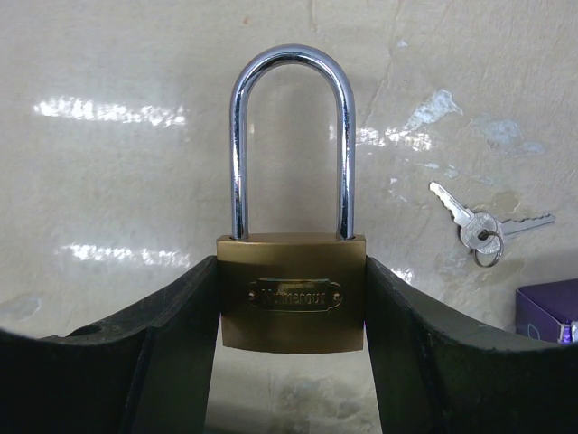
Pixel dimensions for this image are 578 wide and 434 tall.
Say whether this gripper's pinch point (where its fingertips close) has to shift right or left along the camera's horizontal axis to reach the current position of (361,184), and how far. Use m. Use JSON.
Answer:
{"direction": "right", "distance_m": 0.035}

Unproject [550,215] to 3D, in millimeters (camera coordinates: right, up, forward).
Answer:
(135, 4, 187)

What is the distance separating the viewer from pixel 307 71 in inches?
6.64

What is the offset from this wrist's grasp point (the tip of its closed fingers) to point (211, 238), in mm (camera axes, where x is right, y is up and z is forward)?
(-43, 10, 38)

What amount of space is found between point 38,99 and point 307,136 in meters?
0.132

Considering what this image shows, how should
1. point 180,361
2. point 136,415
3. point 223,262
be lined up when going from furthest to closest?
point 223,262, point 180,361, point 136,415

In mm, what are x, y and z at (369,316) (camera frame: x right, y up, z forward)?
(28, -35, 135)

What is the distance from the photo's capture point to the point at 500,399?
0.174 feet

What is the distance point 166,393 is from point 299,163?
0.401 feet

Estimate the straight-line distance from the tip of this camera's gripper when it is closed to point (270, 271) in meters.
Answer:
0.018

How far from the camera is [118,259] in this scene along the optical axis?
0.623 feet

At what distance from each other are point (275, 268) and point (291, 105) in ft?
0.275

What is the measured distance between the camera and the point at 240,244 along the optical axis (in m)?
0.134

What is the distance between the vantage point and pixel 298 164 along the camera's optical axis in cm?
17.9

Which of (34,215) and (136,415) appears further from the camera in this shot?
(34,215)

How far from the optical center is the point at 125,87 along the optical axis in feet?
0.555

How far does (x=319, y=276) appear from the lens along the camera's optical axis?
133 millimetres

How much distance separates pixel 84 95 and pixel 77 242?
0.248 ft

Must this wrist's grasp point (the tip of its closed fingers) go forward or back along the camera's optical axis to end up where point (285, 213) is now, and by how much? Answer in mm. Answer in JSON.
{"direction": "forward", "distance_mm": 35}

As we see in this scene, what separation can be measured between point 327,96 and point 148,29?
0.089 metres

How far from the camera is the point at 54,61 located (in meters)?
0.166

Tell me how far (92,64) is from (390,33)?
5.57 inches

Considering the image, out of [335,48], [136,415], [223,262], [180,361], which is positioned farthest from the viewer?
[335,48]

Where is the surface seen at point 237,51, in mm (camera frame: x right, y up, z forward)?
(-27, 81, 166)

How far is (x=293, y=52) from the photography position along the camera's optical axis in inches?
4.92

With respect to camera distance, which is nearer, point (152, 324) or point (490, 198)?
point (152, 324)

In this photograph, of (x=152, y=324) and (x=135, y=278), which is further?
(x=135, y=278)
